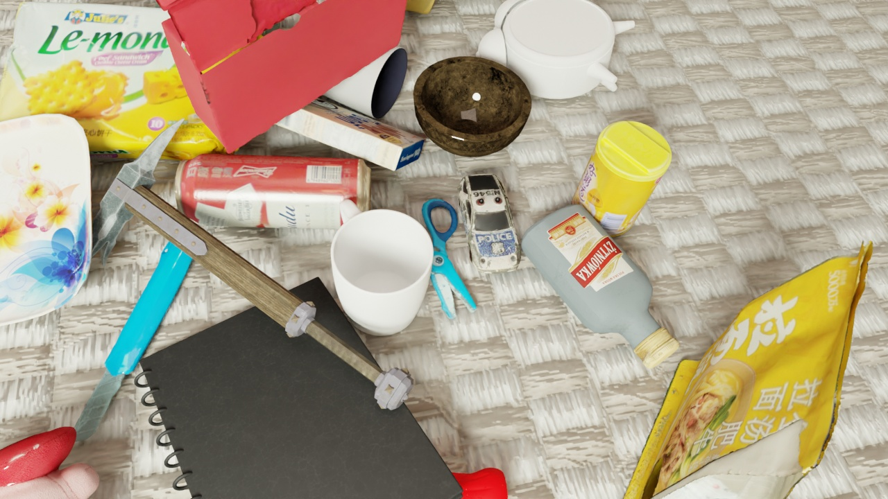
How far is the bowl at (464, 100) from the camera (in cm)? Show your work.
Edge pixels: (414, 106), (531, 106)
Actual span parallel to the image plane ~ 12.3 cm
Span in the image = 531 - 414 = 117 px
Focal length ~ 640 px
Depth = focal length * actual span / span in the image = 640 * 12.3 / 117 = 67.3 cm
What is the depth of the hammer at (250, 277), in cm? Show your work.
Edge pixels: (155, 139), (396, 409)
Actual span parallel to the image plane ~ 29.1 cm
Span in the image = sqrt((396 - 155)**2 + (409 - 139)**2) = 362 px
Depth = focal length * actual span / span in the image = 640 * 29.1 / 362 = 51.4 cm
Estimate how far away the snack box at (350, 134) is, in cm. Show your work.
Edge pixels: (296, 111), (418, 158)
Actual span parallel to the image plane ~ 13.1 cm
Span in the image = sqrt((418 - 296)**2 + (158 - 111)**2) = 131 px
Depth = focal length * actual span / span in the image = 640 * 13.1 / 131 = 64.0 cm
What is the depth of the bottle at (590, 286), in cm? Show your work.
Edge pixels: (542, 218), (665, 360)
Actual span parallel to the image plane ~ 17.0 cm
Span in the image = sqrt((665 - 542)**2 + (360 - 218)**2) = 188 px
Depth = focal length * actual span / span in the image = 640 * 17.0 / 188 = 57.9 cm
